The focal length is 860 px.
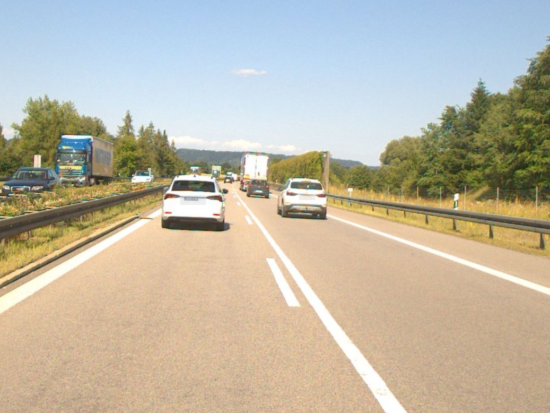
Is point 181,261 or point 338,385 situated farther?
point 181,261

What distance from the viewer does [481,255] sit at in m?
18.5

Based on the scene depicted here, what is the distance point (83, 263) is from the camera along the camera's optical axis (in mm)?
14207

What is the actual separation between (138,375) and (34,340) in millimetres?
1602

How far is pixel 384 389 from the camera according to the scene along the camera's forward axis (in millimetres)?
6302

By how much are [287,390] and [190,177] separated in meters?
15.7

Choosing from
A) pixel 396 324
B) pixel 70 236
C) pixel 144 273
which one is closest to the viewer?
pixel 396 324

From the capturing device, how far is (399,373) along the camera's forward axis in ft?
22.2

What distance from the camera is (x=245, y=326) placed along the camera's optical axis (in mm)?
8675

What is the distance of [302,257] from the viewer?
16.3 metres

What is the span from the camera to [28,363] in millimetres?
6835

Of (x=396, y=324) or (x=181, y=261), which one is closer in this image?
(x=396, y=324)

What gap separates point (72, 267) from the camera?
13.5m

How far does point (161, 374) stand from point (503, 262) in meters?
11.6

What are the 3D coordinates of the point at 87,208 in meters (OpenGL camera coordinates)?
(-4.71, -0.05, -21.27)

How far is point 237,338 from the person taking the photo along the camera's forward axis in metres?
7.99

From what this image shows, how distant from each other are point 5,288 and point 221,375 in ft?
17.2

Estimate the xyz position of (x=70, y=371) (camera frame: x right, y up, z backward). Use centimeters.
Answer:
(-159, -122, -662)

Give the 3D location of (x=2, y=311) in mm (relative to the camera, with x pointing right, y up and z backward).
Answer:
(-2940, -1088, -9154)

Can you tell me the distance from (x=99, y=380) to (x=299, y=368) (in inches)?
63.7

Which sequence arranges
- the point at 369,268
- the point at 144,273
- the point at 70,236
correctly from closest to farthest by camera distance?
the point at 144,273
the point at 369,268
the point at 70,236

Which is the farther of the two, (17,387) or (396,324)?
(396,324)

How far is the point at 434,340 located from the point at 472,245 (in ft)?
45.3
